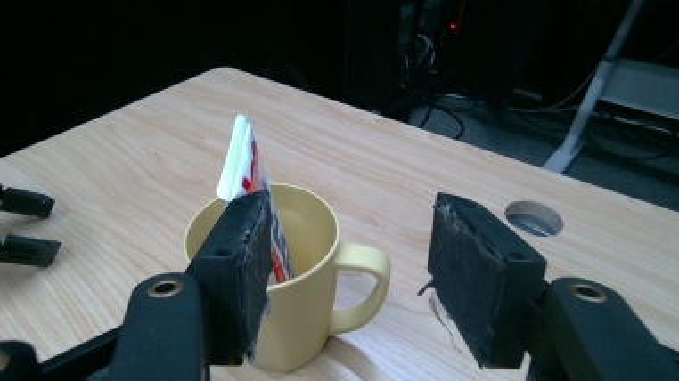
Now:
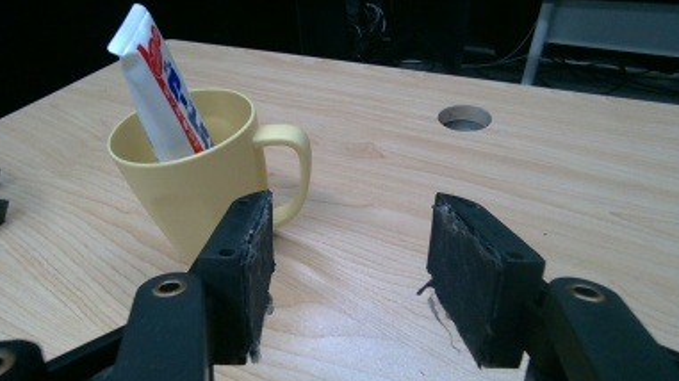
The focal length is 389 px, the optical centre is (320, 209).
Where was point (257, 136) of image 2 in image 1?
[340, 258]
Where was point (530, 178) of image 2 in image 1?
hidden
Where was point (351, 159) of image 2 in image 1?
[412, 250]
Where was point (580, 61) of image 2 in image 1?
[629, 120]
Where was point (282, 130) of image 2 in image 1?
[366, 255]
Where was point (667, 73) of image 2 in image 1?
out of view
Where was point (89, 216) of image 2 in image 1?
[138, 271]
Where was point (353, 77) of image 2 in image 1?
[416, 146]
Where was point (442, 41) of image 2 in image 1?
[490, 83]
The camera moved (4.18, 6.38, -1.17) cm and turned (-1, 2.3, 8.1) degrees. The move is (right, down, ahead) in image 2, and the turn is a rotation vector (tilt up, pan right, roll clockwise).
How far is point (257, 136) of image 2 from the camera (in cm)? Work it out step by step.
Match in image 1: (340, 258)
Lens distortion: small
Corrected for the turn = (340, 258) rotated by (1, -2.3, -8.1) degrees = (331, 249)
Parallax in y = 249 - 136 = 113 px
Pixels from centre = 249 - 209 = 40 px
Depth = (focal length · move down - pixels from centre · move ahead) / parallax = (389 · 6.38 - 40 · (-1.17)) / 113 = (2481.82 - (-46.8)) / 113 = 2528.62 / 113 = 22.4 cm
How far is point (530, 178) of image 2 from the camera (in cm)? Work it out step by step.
Match in image 1: hidden, so can't triangulate
Estimated depth ≈ 30.1 cm
